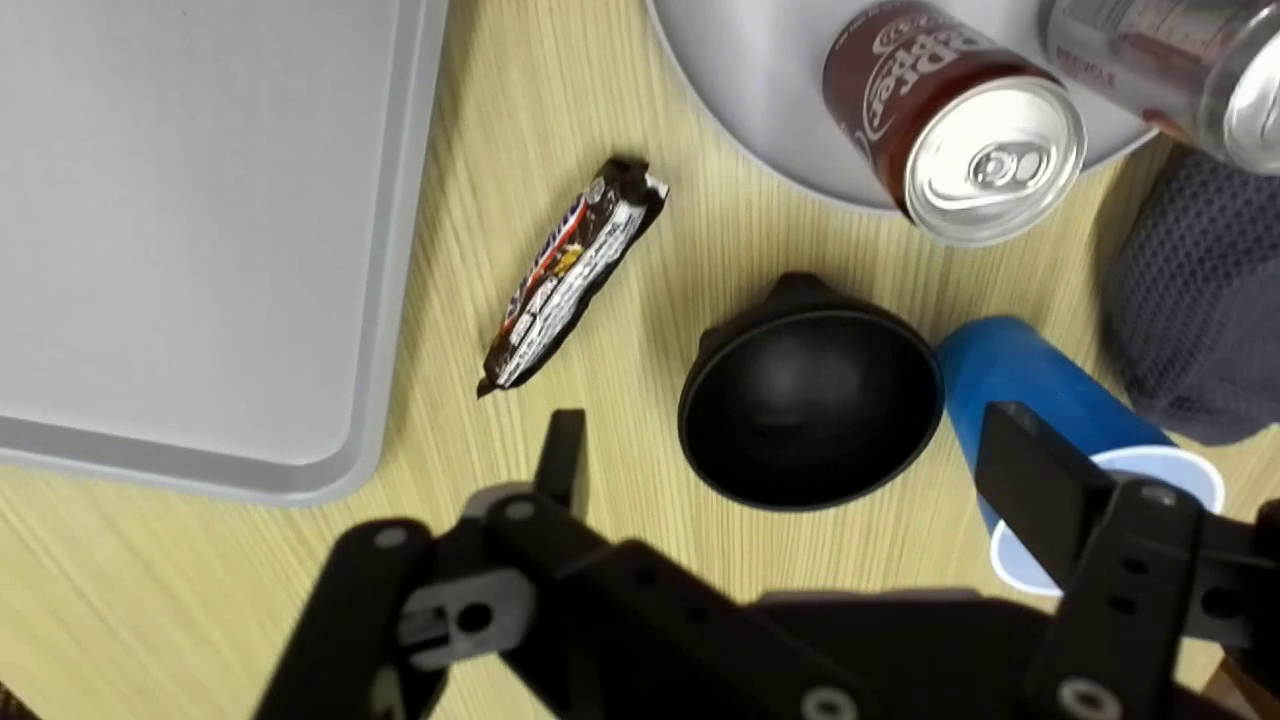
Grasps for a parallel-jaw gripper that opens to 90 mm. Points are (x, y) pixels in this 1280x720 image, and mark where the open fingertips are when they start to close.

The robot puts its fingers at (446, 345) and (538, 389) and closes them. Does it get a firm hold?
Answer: No

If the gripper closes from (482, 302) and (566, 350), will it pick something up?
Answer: Yes

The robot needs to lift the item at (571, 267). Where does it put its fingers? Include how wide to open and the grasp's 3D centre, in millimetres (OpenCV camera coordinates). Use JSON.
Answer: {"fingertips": [[510, 248], [607, 302]], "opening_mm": 53, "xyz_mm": [-41, -36, 346]}

